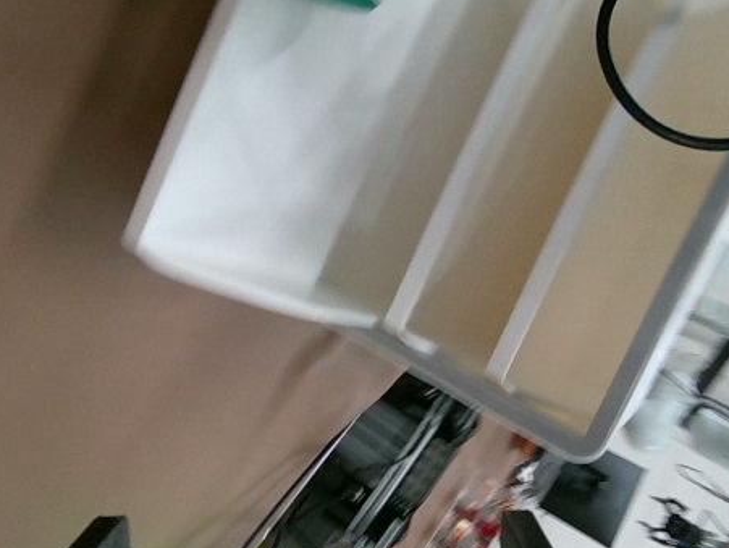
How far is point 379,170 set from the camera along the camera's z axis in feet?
1.407

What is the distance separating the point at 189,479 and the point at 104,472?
0.389ft

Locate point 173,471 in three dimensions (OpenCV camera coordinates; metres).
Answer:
(-0.169, 0.175, 0.548)

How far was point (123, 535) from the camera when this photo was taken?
0.145 metres

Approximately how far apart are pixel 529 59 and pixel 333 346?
1.359ft

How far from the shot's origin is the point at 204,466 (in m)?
0.587

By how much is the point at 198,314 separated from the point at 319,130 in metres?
0.174

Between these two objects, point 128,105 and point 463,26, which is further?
point 463,26

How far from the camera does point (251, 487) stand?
0.689 meters

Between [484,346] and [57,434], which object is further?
[57,434]

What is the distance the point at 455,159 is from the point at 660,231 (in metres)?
0.131

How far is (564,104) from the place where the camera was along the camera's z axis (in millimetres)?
381

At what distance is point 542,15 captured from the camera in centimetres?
36.8

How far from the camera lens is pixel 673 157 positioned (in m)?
0.334

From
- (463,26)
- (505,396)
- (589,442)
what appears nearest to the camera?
(589,442)

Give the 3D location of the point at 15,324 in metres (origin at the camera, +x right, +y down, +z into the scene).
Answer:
(-0.198, 0.028, 0.350)

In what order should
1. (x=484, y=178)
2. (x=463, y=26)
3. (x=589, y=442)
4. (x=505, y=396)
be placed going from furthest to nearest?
(x=463, y=26) → (x=484, y=178) → (x=505, y=396) → (x=589, y=442)

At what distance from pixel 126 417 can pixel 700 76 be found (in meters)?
0.436

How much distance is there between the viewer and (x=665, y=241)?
32.9 centimetres

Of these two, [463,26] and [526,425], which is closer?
[526,425]

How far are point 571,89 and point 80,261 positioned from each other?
31.1 centimetres

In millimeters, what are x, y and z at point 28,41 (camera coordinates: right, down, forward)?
(-157, -109, 292)

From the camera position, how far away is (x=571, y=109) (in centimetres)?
37.8
